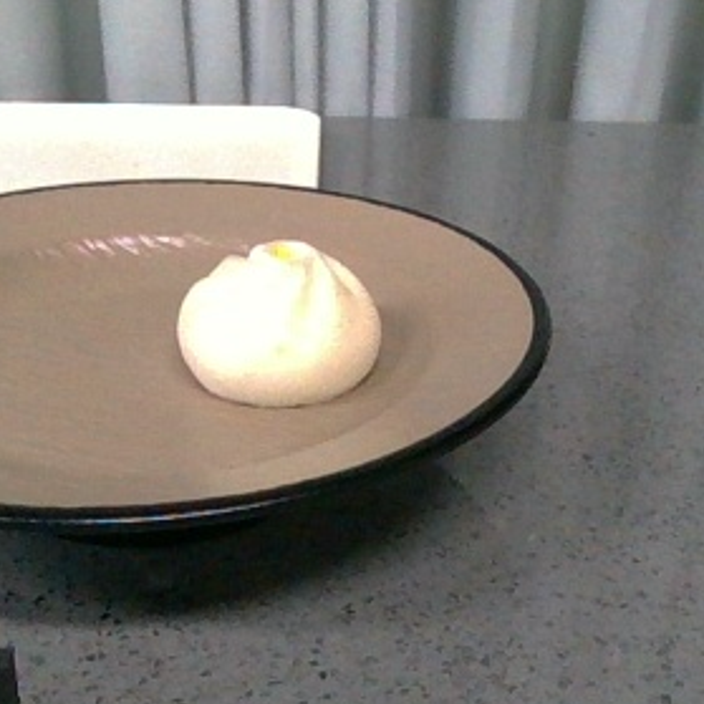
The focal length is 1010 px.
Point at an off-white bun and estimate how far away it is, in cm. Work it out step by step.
Location: (278, 326)
Opposite edges: (177, 324), (379, 324)
Span in pixels = 379 - 177 = 202 px
True span: about 5.7 cm
Distance = focal length * true span / span in pixels = 1010 * 5.7 / 202 = 28.5 cm
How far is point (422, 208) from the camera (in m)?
0.53
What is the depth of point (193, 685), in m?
0.22
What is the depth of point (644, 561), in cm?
25.9
